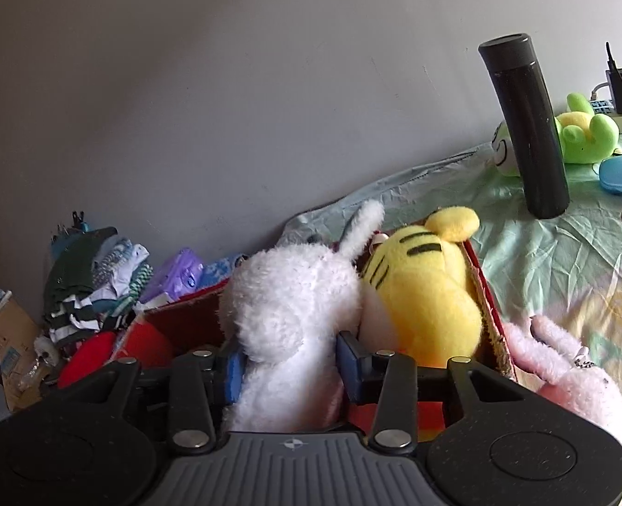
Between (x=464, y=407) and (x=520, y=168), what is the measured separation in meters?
0.370

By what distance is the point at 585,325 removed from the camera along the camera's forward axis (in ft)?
0.710

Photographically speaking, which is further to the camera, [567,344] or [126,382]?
[567,344]

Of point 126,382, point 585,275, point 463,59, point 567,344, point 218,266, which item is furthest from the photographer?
point 218,266

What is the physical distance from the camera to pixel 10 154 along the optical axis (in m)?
0.777

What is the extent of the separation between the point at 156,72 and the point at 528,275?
720 mm

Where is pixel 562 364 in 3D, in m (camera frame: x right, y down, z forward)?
(0.137, 0.060, 0.144)

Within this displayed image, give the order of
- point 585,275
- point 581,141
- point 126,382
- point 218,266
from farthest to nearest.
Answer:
point 218,266, point 581,141, point 585,275, point 126,382

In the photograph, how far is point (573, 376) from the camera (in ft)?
0.442

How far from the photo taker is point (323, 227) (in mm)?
585

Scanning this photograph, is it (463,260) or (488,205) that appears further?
(488,205)

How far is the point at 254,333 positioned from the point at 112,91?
0.765m

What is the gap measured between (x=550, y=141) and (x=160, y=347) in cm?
46.6

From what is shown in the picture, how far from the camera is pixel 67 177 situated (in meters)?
0.780

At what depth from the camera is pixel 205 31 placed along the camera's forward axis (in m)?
0.527

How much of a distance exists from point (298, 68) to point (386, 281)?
0.527m

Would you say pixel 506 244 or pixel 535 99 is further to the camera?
pixel 506 244

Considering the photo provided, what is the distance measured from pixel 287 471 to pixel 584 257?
35.5 cm

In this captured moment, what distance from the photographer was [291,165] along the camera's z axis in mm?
660

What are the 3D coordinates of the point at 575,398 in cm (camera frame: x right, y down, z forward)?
(13.3, 7.2, 12.3)

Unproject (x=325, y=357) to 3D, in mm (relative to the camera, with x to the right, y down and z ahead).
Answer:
(6, 40, 129)

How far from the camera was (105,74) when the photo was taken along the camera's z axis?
0.599 m

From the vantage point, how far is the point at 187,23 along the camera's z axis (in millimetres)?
521
